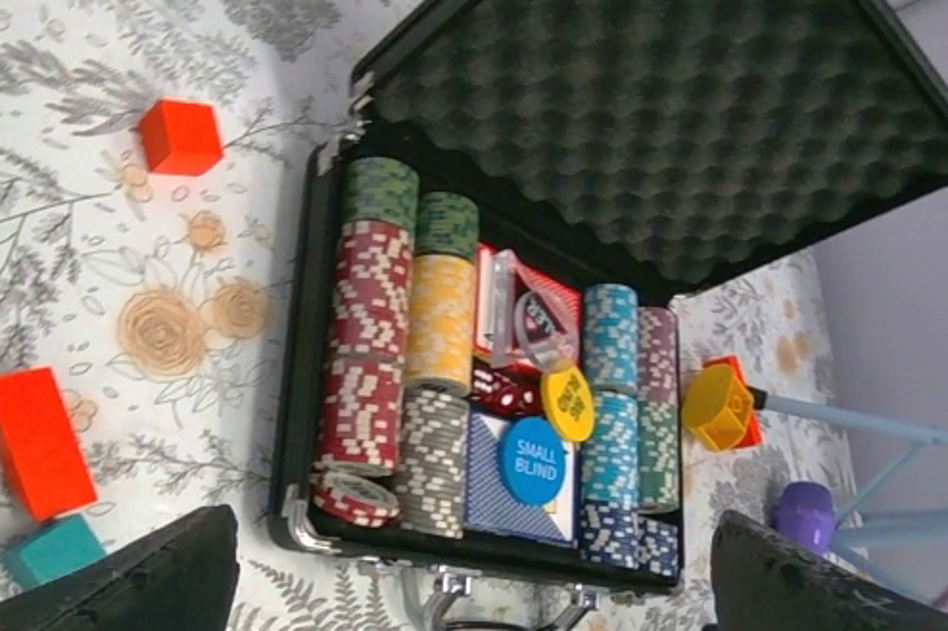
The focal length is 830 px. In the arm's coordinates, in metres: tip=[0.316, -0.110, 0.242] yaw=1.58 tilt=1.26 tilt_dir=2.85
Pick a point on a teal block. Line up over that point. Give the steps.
Teal block: at (64, 549)
Spot straight below the gripper: (49, 583)
Gap right in the picture ≈ -0.004 m
Gap up in the picture ≈ 0.011 m
Picture right, in the arm's axes = (cos(yaw), sin(yaw)) = (cos(1.58), sin(1.58)) = (-0.009, 1.000)
Picture up, in the arm's axes = (-sin(yaw), cos(yaw)) = (-1.000, -0.009)
Move = gap right * picture right + gap up * picture up = -0.004 * (-0.009, 1.000) + 0.011 * (-1.000, -0.009) = (-0.011, -0.004) m
Goal = tip + move = (0.316, -0.110) + (-0.011, -0.004) = (0.305, -0.114) m
Length of the move = sqrt((-0.011)^2 + (-0.004)^2) = 0.012 m
Lined up before moving (within 0.02 m)? 0.012 < 0.02, so yes
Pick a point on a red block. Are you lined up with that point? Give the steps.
Red block: at (35, 440)
Spot straight below the gripper: (49, 583)
Gap right in the picture ≈ -0.017 m
Gap up in the picture ≈ 0.050 m
Picture right, in the arm's axes = (cos(yaw), sin(yaw)) = (cos(1.58), sin(1.58)) = (-0.009, 1.000)
Picture up, in the arm's axes = (-sin(yaw), cos(yaw)) = (-1.000, -0.009)
Move = gap right * picture right + gap up * picture up = -0.017 * (-0.009, 1.000) + 0.050 * (-1.000, -0.009) = (-0.050, -0.017) m
Goal = tip + move = (0.316, -0.110) + (-0.050, -0.017) = (0.266, -0.127) m
Length of the move = sqrt((-0.050)^2 + (-0.017)^2) = 0.053 m
Lined up (within 0.02 m)? 0.053 >= 0.02, so no
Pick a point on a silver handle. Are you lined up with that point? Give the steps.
Silver handle: at (453, 584)
Spot straight below the gripper: (49, 583)
Gap right in the picture ≈ 0.179 m
Gap up in the picture ≈ 0.008 m
Picture right, in the arm's axes = (cos(yaw), sin(yaw)) = (cos(1.58), sin(1.58)) = (-0.009, 1.000)
Picture up, in the arm's axes = (-sin(yaw), cos(yaw)) = (-1.000, -0.009)
Move = gap right * picture right + gap up * picture up = 0.179 * (-0.009, 1.000) + 0.008 * (-1.000, -0.009) = (-0.010, 0.179) m
Goal = tip + move = (0.316, -0.110) + (-0.010, 0.179) = (0.306, 0.069) m
Length of the move = sqrt((-0.010)^2 + 0.179^2) = 0.179 m
Lined up (within 0.02 m)? 0.179 >= 0.02, so no
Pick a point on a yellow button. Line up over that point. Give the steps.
Yellow button: at (567, 396)
Spot straight below the gripper: (49, 583)
Gap right in the picture ≈ 0.259 m
Gap up in the picture ≈ 0.122 m
Picture right, in the arm's axes = (cos(yaw), sin(yaw)) = (cos(1.58), sin(1.58)) = (-0.009, 1.000)
Picture up, in the arm's axes = (-sin(yaw), cos(yaw)) = (-1.000, -0.009)
Move = gap right * picture right + gap up * picture up = 0.259 * (-0.009, 1.000) + 0.122 * (-1.000, -0.009) = (-0.124, 0.258) m
Goal = tip + move = (0.316, -0.110) + (-0.124, 0.258) = (0.192, 0.148) m
Length of the move = sqrt((-0.124)^2 + 0.258^2) = 0.286 m
Lined up before moving (within 0.02 m)? 0.286 >= 0.02, so no
